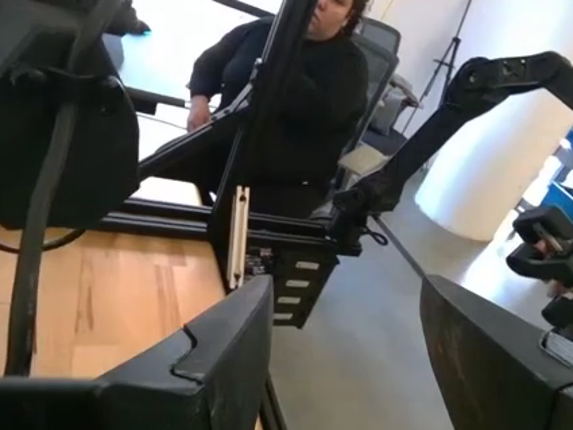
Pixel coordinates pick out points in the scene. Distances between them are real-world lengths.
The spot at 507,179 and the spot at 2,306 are 3.457m apart.
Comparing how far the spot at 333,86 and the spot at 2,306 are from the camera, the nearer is the spot at 2,306.
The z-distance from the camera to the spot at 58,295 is 0.530m.
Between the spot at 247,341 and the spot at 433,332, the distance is 0.038m.
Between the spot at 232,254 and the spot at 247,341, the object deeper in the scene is the spot at 232,254.
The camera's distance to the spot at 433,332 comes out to 0.088m.
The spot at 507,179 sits 3.281m from the camera.
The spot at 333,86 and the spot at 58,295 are 1.131m apart.
